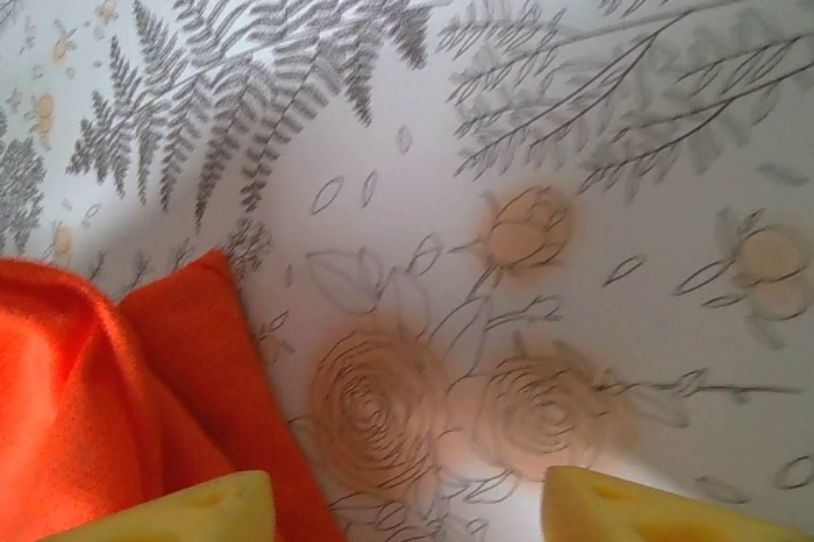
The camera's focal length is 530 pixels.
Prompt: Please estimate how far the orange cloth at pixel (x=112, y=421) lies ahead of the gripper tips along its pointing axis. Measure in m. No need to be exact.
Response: 0.03 m

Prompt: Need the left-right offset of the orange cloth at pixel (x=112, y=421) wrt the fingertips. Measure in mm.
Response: left by 69 mm

